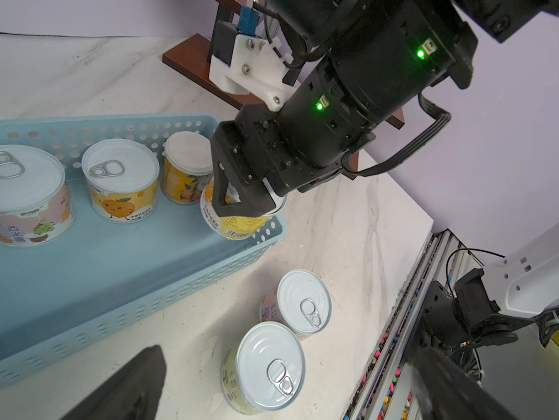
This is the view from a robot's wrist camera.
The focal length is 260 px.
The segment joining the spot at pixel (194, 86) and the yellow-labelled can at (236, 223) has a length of 39.8 centimeters.
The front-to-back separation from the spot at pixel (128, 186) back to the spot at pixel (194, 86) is 24.8 centimeters.
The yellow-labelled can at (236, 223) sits 26.6 centimeters from the camera.
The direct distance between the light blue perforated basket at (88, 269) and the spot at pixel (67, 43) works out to 39.5 centimeters.
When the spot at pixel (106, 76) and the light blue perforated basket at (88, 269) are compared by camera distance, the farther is the spot at pixel (106, 76).
